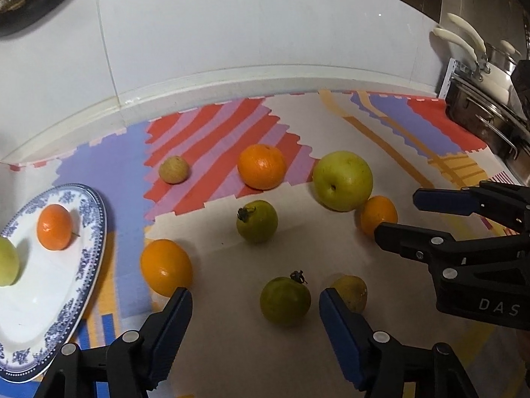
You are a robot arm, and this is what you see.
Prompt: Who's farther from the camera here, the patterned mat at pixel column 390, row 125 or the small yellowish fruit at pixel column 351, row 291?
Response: I think the patterned mat.

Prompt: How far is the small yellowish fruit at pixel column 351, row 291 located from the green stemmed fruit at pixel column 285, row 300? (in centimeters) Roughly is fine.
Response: Close to 4 cm.

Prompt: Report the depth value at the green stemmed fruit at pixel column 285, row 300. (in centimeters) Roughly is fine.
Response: It's 12 cm away.

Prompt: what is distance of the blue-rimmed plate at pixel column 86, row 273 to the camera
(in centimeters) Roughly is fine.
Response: It's about 14 cm away.

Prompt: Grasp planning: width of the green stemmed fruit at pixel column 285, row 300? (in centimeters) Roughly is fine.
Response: 3 cm, roughly.

